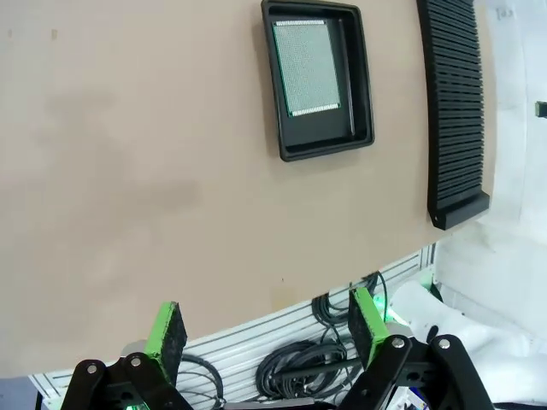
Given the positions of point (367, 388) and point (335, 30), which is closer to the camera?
point (367, 388)

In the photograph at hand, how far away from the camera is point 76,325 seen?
313 millimetres

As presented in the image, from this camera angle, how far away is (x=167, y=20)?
0.276 metres

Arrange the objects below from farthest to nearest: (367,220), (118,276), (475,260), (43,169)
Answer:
1. (475,260)
2. (367,220)
3. (118,276)
4. (43,169)

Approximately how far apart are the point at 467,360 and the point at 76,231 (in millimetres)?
352

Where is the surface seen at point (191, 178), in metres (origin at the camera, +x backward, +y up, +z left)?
(-0.335, 0.033, 0.090)

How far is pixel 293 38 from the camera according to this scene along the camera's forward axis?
1.112 feet

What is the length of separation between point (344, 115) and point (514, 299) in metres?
1.714

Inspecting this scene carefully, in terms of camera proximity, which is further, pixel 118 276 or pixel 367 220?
pixel 367 220

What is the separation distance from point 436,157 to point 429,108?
8.5 centimetres

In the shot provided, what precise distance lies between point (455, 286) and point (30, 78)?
217.8 centimetres

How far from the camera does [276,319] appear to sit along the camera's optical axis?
0.628 metres

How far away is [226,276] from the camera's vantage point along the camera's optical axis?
0.385 meters

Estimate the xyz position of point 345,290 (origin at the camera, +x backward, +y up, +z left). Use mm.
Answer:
(-681, -188, -168)

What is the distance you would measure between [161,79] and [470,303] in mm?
2064

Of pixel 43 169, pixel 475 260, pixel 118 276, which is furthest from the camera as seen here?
pixel 475 260

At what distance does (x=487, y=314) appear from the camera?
1523mm

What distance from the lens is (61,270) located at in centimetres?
29.3

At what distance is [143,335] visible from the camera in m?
0.355

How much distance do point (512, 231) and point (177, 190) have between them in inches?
68.73

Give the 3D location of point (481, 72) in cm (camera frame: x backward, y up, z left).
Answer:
(-48.5, 27.9, -42.7)

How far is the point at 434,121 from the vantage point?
460mm

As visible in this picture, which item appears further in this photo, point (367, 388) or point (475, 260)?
point (475, 260)
